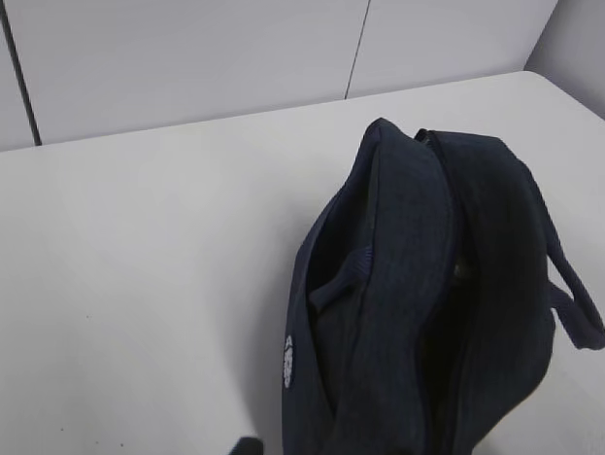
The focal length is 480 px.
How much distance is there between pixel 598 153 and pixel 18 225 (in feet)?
2.29

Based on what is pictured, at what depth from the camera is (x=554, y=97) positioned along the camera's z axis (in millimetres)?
706

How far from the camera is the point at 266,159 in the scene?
0.55 metres

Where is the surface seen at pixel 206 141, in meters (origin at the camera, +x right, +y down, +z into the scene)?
(-0.112, -0.100, 0.554)

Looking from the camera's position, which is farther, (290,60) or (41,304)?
(290,60)

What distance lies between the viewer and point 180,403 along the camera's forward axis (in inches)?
15.08

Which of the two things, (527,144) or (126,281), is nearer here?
(126,281)

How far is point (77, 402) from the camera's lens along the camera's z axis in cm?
37.6

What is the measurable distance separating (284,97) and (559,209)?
1.217ft

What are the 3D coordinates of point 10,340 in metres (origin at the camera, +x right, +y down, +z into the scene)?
(-0.238, 0.092, 0.395)

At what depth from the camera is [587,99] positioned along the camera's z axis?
0.76 m

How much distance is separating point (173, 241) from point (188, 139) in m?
0.14

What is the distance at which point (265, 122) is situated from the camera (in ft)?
1.92

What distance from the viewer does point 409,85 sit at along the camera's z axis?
0.72m

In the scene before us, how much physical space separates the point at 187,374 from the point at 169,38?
33.9 centimetres

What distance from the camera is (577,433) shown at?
402 mm

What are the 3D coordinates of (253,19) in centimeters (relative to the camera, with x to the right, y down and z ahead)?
(-5.4, -23.2, 53.0)

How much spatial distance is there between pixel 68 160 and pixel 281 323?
286 millimetres

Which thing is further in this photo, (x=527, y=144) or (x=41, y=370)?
(x=527, y=144)

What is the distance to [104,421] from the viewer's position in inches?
14.61

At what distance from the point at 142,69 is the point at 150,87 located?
2.5cm
